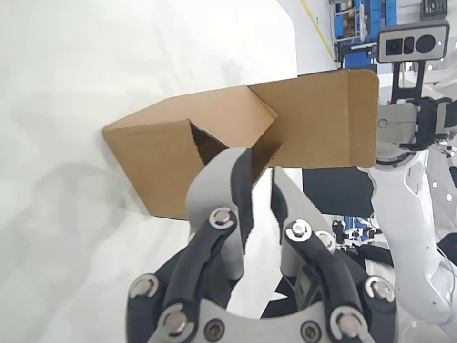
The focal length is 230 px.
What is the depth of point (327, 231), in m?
0.089
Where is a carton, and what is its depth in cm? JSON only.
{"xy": [165, 154], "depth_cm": 15.0}
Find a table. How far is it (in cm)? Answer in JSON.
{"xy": [84, 36], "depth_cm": 14.9}
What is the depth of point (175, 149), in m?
0.144
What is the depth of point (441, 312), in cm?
39.4
